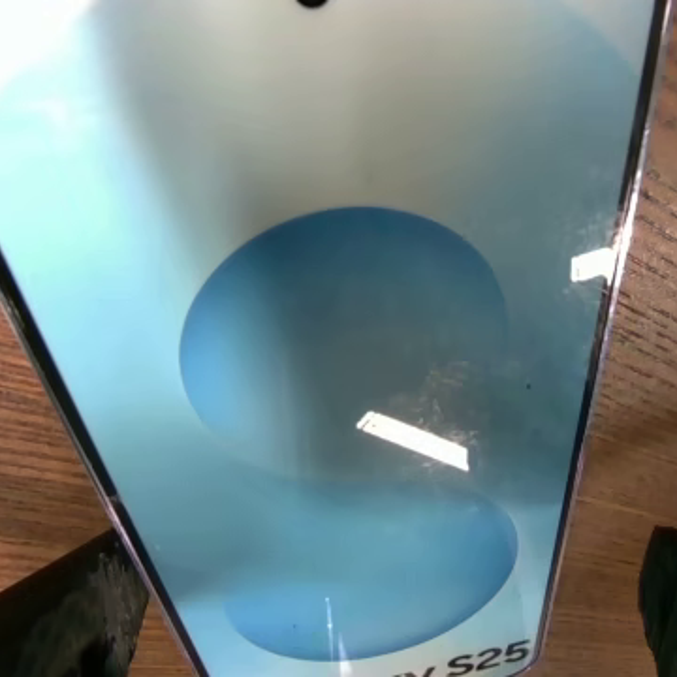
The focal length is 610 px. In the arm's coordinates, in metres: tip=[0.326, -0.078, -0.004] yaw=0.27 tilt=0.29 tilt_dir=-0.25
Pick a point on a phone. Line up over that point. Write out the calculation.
Phone: pixel (292, 194)
Where the gripper would land: (388, 525)
Gap right in the image ≈ -0.009 m
Gap up in the image ≈ 0.057 m
Image right, in the arm's axes = (cos(yaw), sin(yaw)) = (cos(0.27), sin(0.27)) = (0.964, 0.267)
Image up, in the arm's axes = (-sin(yaw), cos(yaw)) = (-0.267, 0.964)
Move = gap right * image right + gap up * image up = -0.009 * (0.964, 0.267) + 0.057 * (-0.267, 0.964) = (-0.024, 0.053) m
Target = tip + move = (0.326, -0.078) + (-0.024, 0.053) = (0.302, -0.025) m
Length of the move = sqrt((-0.024)^2 + 0.053^2) = 0.058 m
Lined up already (within 0.02 m)? 0.058 >= 0.02, so no
